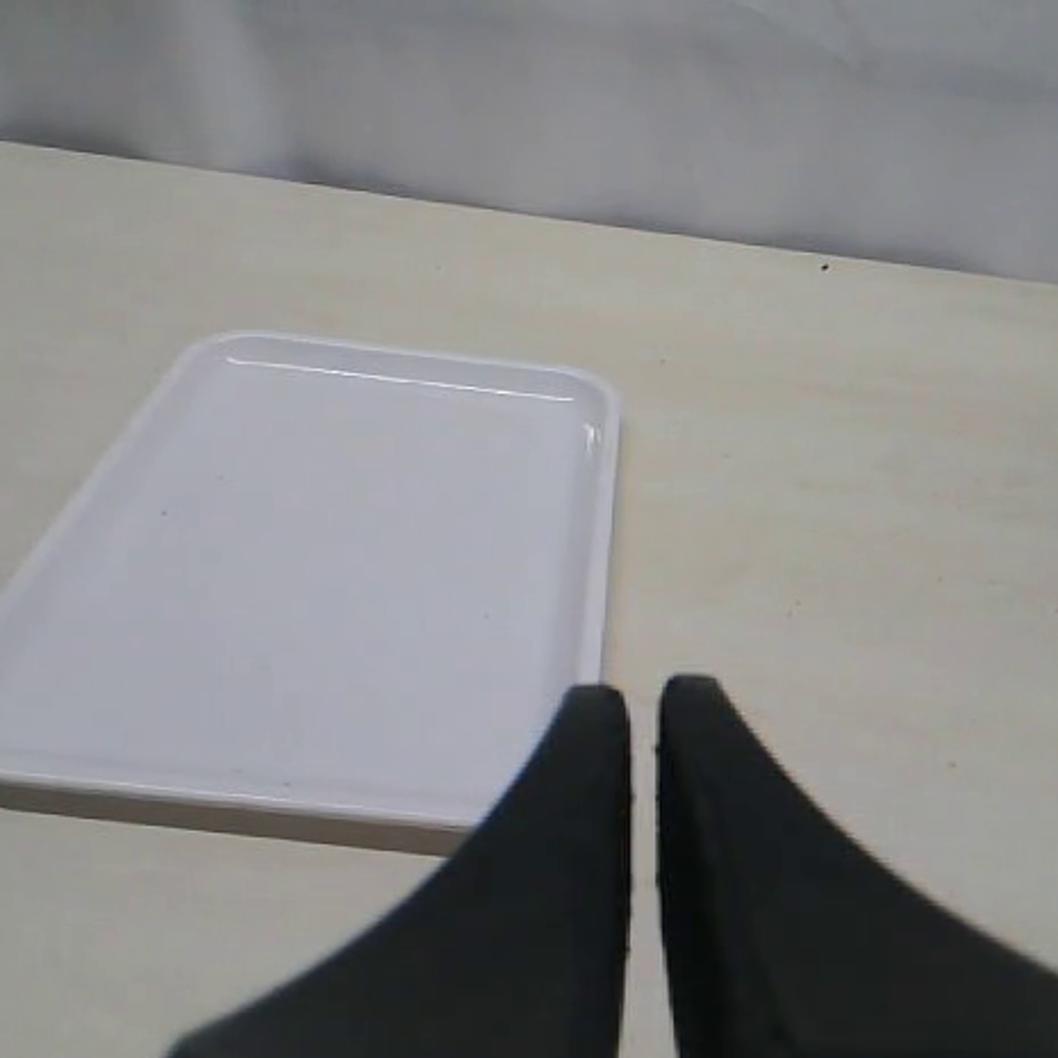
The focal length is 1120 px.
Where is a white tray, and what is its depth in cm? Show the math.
Location: (315, 597)
Edges: (37, 548), (603, 607)
Span in the image = sqrt((603 - 37)^2 + (607 - 548)^2) = 569 px
Actual span: about 19.4 cm
Distance from the camera = focal length * actual span / span in the image = 1120 * 19.4 / 569 = 38.2 cm
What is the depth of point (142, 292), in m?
0.55
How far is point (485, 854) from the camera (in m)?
0.08
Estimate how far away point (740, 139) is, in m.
0.62
